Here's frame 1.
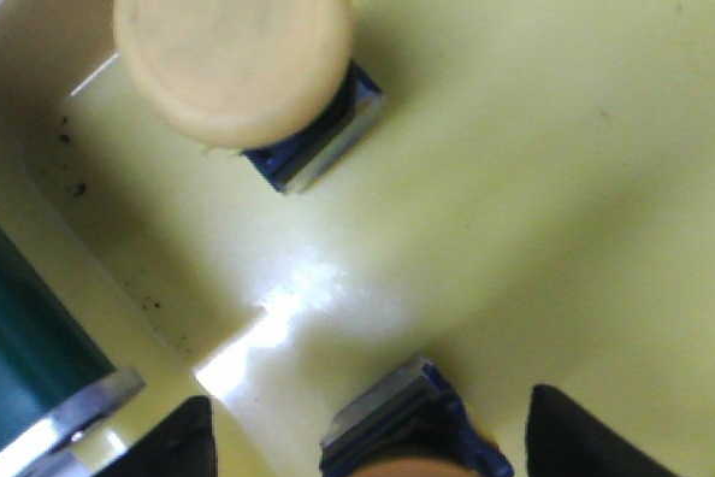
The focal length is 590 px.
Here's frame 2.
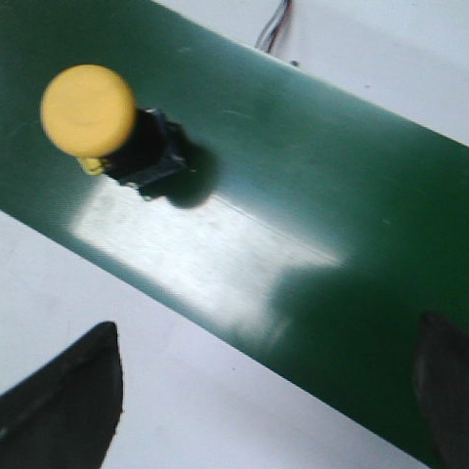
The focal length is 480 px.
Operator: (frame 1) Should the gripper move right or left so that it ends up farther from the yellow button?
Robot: Right.
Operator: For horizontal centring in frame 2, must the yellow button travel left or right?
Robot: Right.
